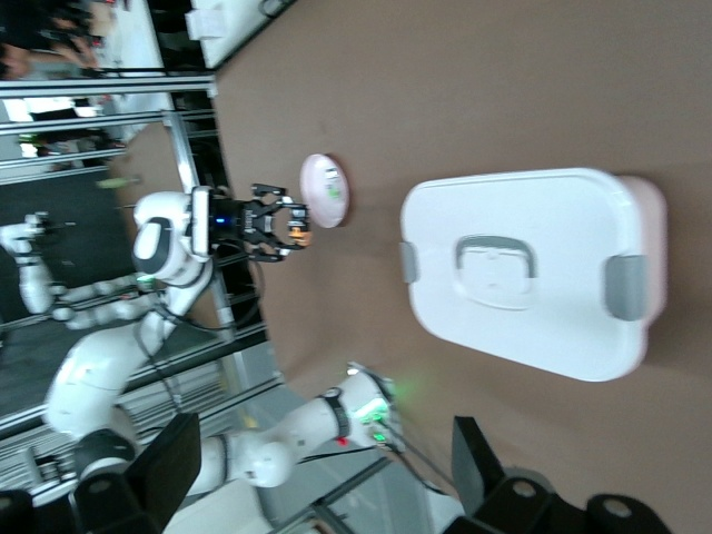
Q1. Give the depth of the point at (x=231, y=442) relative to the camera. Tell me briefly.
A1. 0.920 m, roughly.

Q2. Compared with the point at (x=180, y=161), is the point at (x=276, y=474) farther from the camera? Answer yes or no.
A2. No.

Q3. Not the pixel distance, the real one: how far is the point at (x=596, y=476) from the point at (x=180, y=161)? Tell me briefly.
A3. About 2.078 m, straight-line.

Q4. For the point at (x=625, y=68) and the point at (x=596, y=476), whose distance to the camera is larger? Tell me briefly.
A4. Probably the point at (x=596, y=476).

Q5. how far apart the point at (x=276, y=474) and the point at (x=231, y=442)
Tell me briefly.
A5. Roughly 0.118 m.

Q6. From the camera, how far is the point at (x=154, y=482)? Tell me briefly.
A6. Roughly 0.115 m from the viewpoint.

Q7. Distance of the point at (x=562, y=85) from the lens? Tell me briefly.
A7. Depth: 0.567 m.

